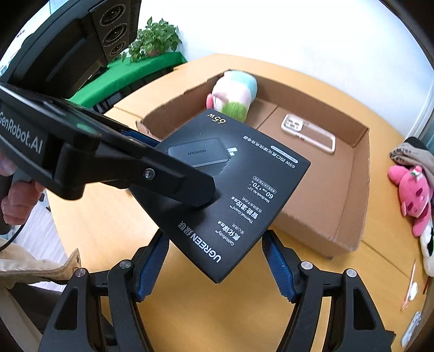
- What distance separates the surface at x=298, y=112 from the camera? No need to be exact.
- I'd say 37 cm.
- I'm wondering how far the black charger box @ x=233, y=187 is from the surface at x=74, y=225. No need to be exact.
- They're about 36 cm apart.
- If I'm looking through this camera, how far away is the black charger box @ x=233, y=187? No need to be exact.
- The depth is 9 cm.
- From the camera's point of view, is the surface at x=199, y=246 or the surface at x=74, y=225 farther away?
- The farther one is the surface at x=74, y=225.
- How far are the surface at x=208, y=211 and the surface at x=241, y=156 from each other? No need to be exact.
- It's about 4 cm.
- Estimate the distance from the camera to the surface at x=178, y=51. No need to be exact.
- Somewhere near 93 cm.
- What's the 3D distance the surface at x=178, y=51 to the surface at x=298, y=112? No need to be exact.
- Close to 111 cm.
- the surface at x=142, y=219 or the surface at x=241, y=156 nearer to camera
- the surface at x=241, y=156
